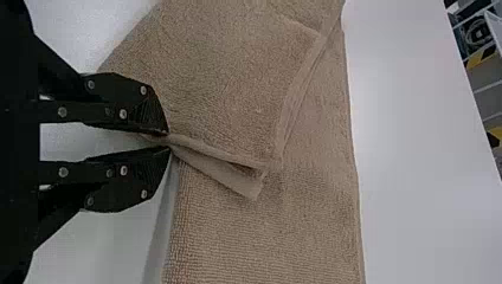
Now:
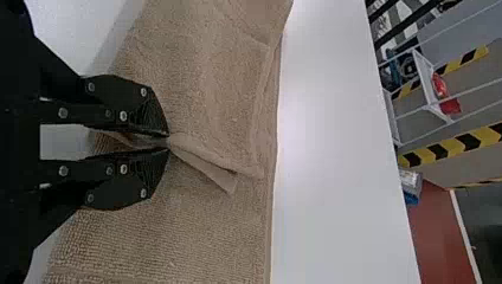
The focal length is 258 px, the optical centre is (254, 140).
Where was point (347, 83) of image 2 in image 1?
[429, 88]
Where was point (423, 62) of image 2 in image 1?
[500, 23]
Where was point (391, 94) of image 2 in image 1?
hidden
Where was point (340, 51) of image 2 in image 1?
[415, 49]
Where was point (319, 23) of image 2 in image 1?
[386, 18]
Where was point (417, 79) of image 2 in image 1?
[491, 45]
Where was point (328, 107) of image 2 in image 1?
[411, 125]
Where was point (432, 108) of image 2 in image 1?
out of view
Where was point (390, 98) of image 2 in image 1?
hidden
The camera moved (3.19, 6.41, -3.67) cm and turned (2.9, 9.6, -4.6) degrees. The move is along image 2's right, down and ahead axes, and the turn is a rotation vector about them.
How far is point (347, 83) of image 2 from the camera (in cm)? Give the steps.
Match in image 1: (429, 88)
Lens distortion: small
Without the rotation = (429, 88) rotated by (-2.9, -9.6, 4.6) degrees = (374, 117)
Shift in y = 117 - 83 = 34 px
Pixels from centre = 117 - 140 = -23 px
Depth = (focal length · move down - pixels from centre · move ahead) / shift = (258 · 6.41 - (-23) · (-3.67)) / 34 = (1653.78 - 84.41) / 34 = 1569.37 / 34 = 46.2 cm
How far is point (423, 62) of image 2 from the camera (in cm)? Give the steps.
Match in image 1: (500, 23)
Lens distortion: small
Without the rotation = (500, 23) rotated by (-2.9, -9.6, 4.6) degrees = (431, 68)
Shift in x = 431 - 423 = 8 px, too small to triangulate
Depth by eye ≈ 192.6 cm
